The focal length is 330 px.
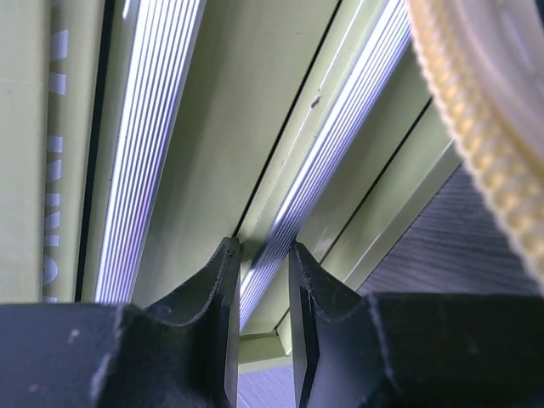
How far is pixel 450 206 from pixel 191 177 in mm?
114

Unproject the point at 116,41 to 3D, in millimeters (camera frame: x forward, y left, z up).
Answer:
(79, 37, 40)

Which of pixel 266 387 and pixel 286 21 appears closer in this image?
pixel 286 21

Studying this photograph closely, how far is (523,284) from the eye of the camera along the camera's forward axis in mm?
123

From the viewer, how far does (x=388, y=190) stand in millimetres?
168

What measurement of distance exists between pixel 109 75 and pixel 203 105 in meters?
0.031

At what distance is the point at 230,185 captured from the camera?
0.442 ft

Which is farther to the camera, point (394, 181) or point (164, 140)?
point (394, 181)

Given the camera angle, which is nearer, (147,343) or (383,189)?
(147,343)

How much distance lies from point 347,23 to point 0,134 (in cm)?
9.9

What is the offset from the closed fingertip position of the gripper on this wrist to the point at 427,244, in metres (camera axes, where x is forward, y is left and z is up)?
(0.009, -0.077, 0.000)

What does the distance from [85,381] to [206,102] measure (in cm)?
9.2

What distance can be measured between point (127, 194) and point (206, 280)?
0.037 metres

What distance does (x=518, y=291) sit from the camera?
12.4cm

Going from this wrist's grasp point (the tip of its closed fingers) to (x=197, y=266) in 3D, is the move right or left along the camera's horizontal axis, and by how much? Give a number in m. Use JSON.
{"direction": "left", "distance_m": 0.031}

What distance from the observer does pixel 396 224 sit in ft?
0.560

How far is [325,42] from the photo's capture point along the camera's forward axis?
0.359ft

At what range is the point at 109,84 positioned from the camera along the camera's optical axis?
0.086 m

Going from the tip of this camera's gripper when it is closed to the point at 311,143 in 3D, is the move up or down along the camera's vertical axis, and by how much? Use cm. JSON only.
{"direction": "up", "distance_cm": 4.1}

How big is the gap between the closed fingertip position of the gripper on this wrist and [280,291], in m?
0.052

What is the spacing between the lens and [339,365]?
46mm

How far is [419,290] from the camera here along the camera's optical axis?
0.165 meters

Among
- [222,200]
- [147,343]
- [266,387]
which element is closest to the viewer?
[147,343]

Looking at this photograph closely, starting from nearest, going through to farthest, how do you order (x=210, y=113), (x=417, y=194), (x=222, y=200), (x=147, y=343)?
(x=147, y=343) → (x=210, y=113) → (x=222, y=200) → (x=417, y=194)

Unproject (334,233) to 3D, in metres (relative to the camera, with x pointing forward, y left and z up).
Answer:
(0.182, -0.034, -0.015)

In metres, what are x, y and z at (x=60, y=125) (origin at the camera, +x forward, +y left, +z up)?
(0.083, 0.053, 0.020)

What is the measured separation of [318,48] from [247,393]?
29.3 centimetres
